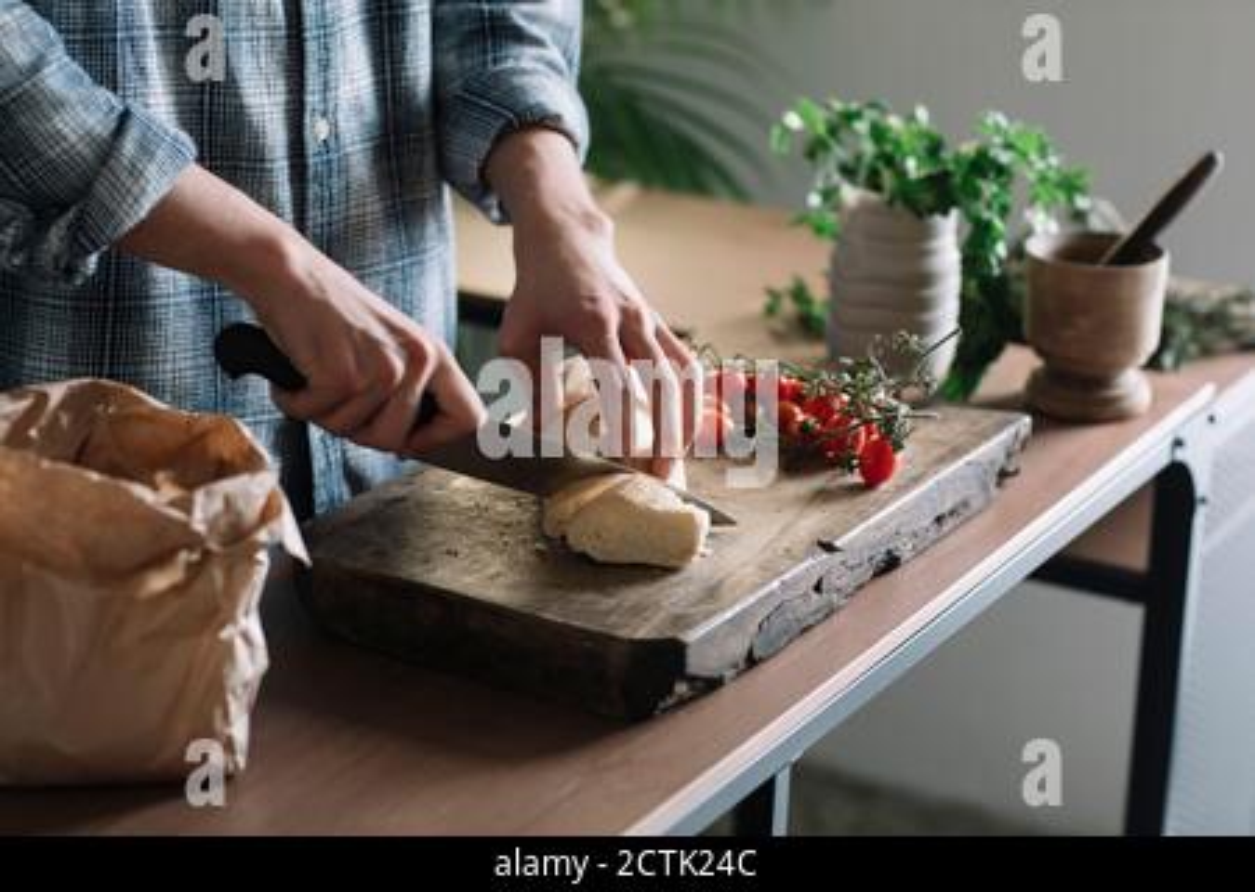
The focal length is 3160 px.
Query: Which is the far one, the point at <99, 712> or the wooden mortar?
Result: wooden mortar
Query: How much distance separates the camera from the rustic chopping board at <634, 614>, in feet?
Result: 5.7
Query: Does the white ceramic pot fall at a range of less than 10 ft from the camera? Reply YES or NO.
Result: YES.
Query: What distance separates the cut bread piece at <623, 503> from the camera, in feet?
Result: 5.8
